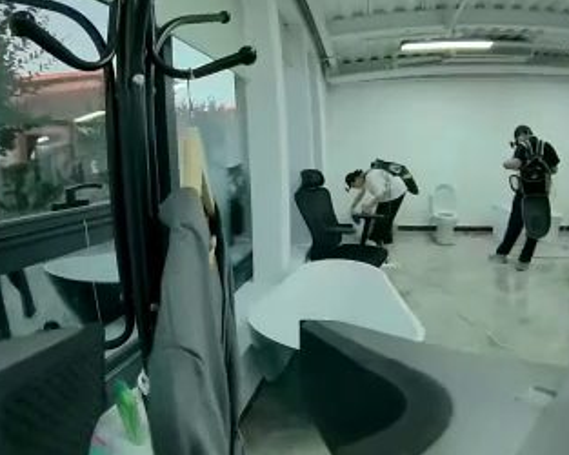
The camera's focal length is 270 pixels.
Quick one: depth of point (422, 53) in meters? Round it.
3.6 m.
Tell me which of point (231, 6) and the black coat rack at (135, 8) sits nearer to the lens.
The black coat rack at (135, 8).
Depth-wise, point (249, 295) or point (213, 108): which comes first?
Point (213, 108).
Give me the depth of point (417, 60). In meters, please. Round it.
3.7 m.
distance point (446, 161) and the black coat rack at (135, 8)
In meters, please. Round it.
4.7 m.
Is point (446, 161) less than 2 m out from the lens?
No.
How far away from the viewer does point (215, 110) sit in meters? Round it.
1.4 m.
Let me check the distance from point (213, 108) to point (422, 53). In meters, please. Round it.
3.8 m.
